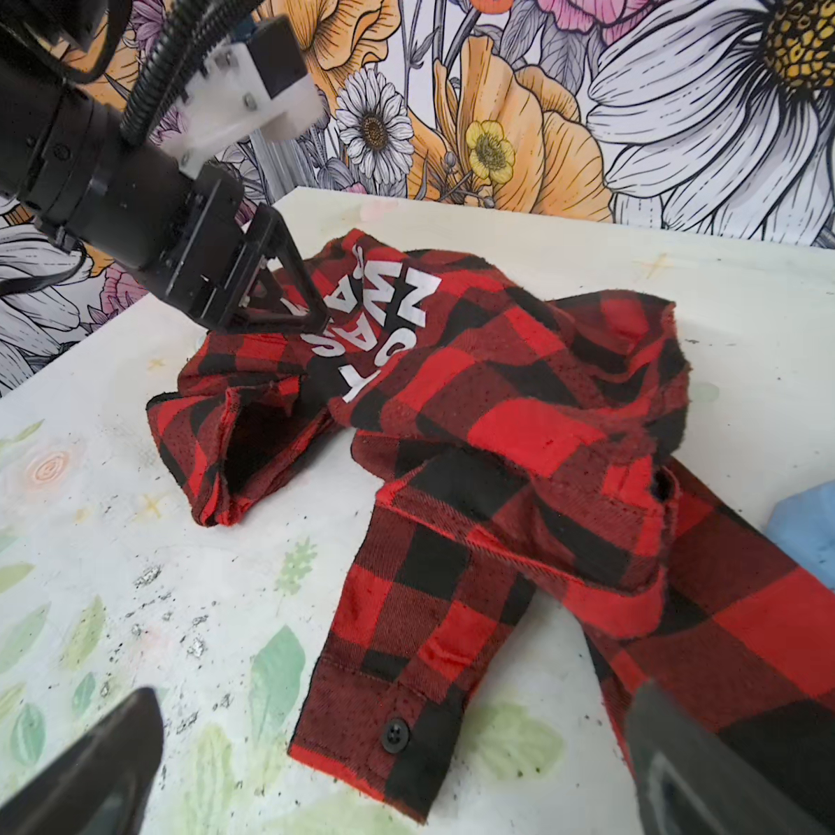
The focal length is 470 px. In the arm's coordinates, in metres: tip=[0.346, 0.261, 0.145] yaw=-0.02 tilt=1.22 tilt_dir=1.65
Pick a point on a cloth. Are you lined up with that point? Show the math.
Cloth: at (511, 403)
Where the gripper would land if lowered straight down: (475, 808)
Error right in the picture ≈ 0.041 m
Error up in the picture ≈ 0.117 m
Picture right, in the arm's axes = (cos(yaw), sin(yaw)) = (cos(-0.02), sin(-0.02)) = (1.000, -0.020)
Picture up, in the arm's axes = (-sin(yaw), cos(yaw)) = (0.020, 1.000)
Move = error right × picture right + error up × picture up = 0.041 × (1.000, -0.020) + 0.117 × (0.020, 1.000) = (0.043, 0.116) m
New position = tip + move = (0.346, 0.261) + (0.043, 0.116) = (0.389, 0.377) m
Length of the move = √(0.043² + 0.116²) = 0.124 m
Lined up (within 0.02 m)? 0.124 ≥ 0.02, so no
